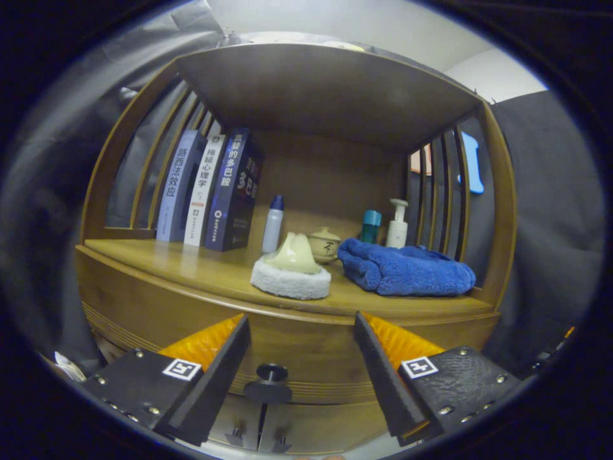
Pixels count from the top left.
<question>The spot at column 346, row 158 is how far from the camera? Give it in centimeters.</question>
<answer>53.3 centimeters</answer>
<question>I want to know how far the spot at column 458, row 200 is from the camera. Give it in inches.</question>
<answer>12.7 inches</answer>
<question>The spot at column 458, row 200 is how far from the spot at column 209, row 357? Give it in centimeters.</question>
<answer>44.3 centimeters</answer>
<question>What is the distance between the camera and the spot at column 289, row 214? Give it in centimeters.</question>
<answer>52.2 centimeters</answer>
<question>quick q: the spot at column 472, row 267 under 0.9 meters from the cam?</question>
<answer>Yes</answer>
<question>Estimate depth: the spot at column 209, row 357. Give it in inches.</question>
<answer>3.1 inches</answer>
